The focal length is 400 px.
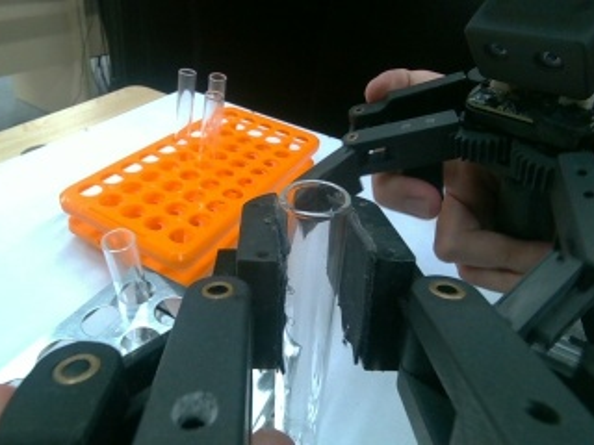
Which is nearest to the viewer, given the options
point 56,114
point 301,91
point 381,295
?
point 381,295

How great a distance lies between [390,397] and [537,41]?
21.1 centimetres

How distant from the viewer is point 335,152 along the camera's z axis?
0.615ft

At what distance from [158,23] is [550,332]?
1451 millimetres

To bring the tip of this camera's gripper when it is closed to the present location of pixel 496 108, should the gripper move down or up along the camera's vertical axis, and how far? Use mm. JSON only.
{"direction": "up", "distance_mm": 54}

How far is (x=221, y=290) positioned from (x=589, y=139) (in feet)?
0.479

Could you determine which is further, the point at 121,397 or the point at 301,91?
the point at 301,91

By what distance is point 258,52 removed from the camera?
119.4cm

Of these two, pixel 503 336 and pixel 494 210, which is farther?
pixel 494 210

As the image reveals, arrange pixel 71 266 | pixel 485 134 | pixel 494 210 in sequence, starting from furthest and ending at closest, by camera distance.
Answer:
1. pixel 71 266
2. pixel 494 210
3. pixel 485 134

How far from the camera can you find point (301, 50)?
1130 mm

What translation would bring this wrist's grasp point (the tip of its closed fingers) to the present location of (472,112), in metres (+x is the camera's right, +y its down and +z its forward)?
(0.073, -0.054, 0.062)

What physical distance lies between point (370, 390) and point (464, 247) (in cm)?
11.8

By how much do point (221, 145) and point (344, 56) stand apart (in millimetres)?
805

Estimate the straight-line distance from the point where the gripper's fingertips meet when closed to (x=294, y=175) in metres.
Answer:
0.291

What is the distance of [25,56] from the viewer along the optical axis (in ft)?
4.737

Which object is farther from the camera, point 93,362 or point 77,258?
point 77,258

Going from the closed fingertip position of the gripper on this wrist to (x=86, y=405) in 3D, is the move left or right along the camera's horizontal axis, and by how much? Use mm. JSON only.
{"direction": "left", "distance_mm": 28}

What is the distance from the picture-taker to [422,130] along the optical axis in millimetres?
178

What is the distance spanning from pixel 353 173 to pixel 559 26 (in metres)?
0.088

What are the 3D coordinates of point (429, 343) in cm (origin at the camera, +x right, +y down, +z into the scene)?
(2.2, 2.0, 6.9)

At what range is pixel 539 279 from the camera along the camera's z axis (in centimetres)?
12.0

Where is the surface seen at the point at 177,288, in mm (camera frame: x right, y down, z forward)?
(-64, 35, 209)

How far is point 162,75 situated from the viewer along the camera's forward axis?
136.8cm

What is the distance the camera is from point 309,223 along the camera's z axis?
0.086 m

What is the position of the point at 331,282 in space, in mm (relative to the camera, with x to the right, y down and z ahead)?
(8, 14, 94)

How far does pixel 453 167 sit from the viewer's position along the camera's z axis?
206mm
